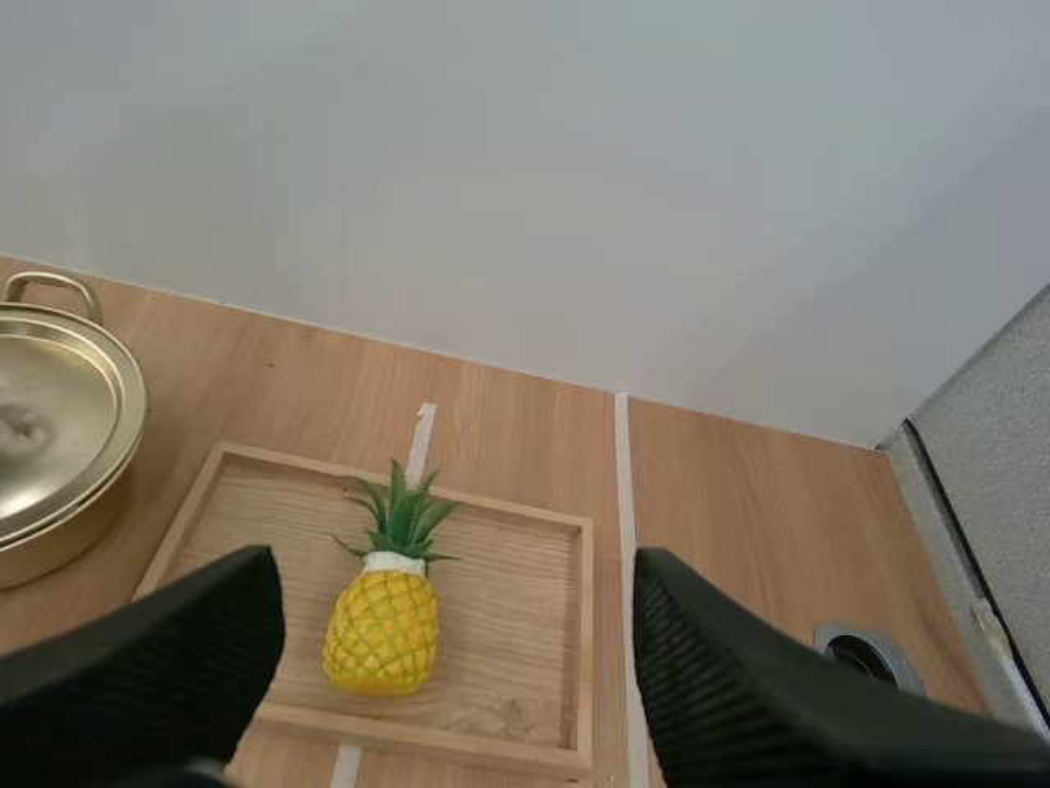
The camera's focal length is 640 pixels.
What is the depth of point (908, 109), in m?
0.38
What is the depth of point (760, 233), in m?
0.45
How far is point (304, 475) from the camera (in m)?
0.43
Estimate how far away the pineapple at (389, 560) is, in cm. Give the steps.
Physical size ≈ 12.0 cm
Endpoints: (369, 693), (403, 473)
Size in the image = √((403 - 369)² + (693 - 473)²) = 223 px
Depth = focal length · physical size / size in the image = 640 · 12.0 / 223 = 34.4 cm
